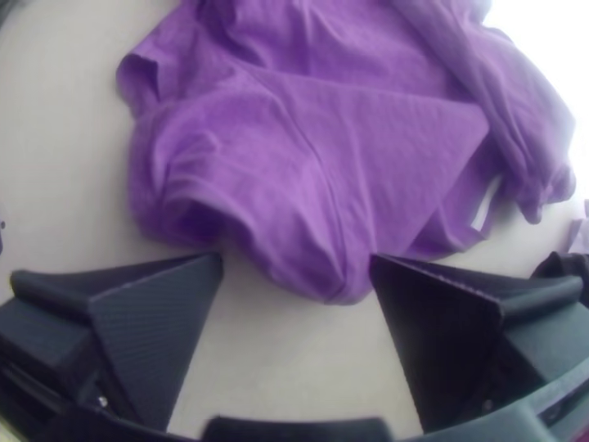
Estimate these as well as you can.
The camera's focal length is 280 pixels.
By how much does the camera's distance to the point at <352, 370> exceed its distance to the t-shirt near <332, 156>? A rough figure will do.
23 millimetres farther.
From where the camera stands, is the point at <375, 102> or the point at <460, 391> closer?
The point at <460, 391> is nearer.
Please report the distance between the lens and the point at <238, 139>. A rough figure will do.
About 133 millimetres.
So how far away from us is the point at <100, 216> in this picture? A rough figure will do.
Looks like 152 millimetres.
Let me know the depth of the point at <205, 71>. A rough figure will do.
About 141 millimetres.
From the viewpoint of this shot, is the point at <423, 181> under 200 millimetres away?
Yes
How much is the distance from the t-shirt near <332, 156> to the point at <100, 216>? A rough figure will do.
It comes to 150 millimetres.
